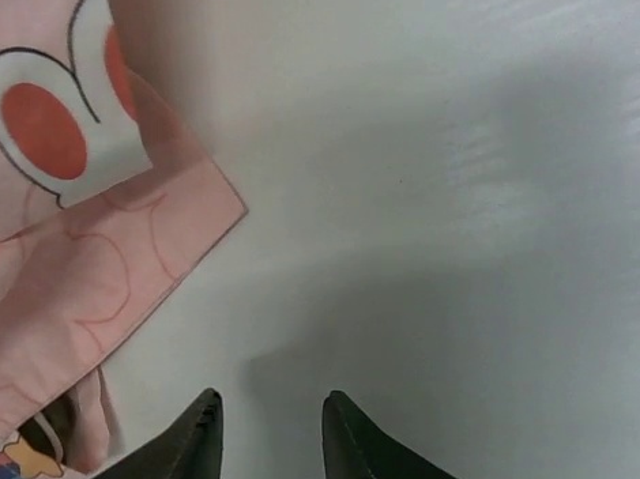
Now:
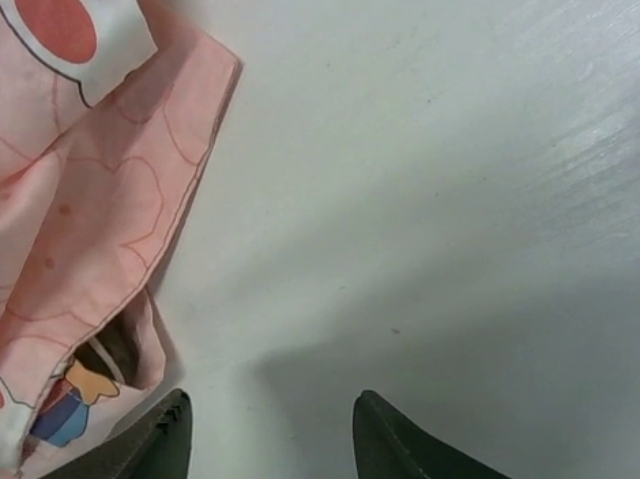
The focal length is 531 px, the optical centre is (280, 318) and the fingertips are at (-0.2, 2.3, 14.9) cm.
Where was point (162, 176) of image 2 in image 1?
[134, 272]
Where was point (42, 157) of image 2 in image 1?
[3, 243]
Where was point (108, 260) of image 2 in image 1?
[58, 333]
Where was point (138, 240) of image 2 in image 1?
[95, 321]
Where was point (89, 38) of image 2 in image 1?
[78, 159]
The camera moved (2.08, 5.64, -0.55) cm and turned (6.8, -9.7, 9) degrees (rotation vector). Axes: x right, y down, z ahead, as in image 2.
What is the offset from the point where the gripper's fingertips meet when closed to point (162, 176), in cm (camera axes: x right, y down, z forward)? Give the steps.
Match in image 1: (134, 272)
Lens distortion: small
Corrected for the turn = (134, 272) rotated by (-6.8, 9.7, -9) degrees = (227, 351)
Shift in y = 351 − 176 = 175 px
Pixels from centre = 351 − 318 = 33 px
Depth = (focal length × move down − pixels from centre × move ahead) / shift = (531 × 5.64 − 33 × (-0.55)) / 175 = (2994.84 − (-18.15)) / 175 = 3012.99 / 175 = 17.2 cm
Right of the camera = (x − centre x) × depth / focal length = (162 − 280) × 17.2 / 531 = -3.8 cm
Down from the camera = (y − centre y) × depth / focal length = (176 − 318) × 17.2 / 531 = -4.6 cm
From the fingertips = (right, down, depth) − fingertips = (-3.8, -4.6, 17.2) − (-0.2, 2.3, 14.9) = (-3.6, -6.9, 2.3) cm
Would the fingertips close on that exact spot? no
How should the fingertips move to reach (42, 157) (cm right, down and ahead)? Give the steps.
Match in image 1: (3, 243)
Lens distortion: small
Corrected for the turn = (3, 243) rotated by (-6.8, 9.7, -9) degrees = (107, 343)
Shift in y = 343 − 157 = 186 px
Pixels from centre = 343 − 318 = 25 px
Depth = (focal length × move down − pixels from centre × move ahead) / shift = (531 × 5.64 − 25 × (-0.55)) / 186 = (2994.84 − (-13.75)) / 186 = 3008.59 / 186 = 16.2 cm
Right of the camera = (x − centre x) × depth / focal length = (42 − 280) × 16.2 / 531 = -7.3 cm
Down from the camera = (y − centre y) × depth / focal length = (157 − 318) × 16.2 / 531 = -4.9 cm
From the fingertips = (right, down, depth) − fingertips = (-7.3, -4.9, 16.2) − (-0.2, 2.3, 14.9) = (-7.1, -7.2, 1.3) cm
Would the fingertips close on that exact spot? no
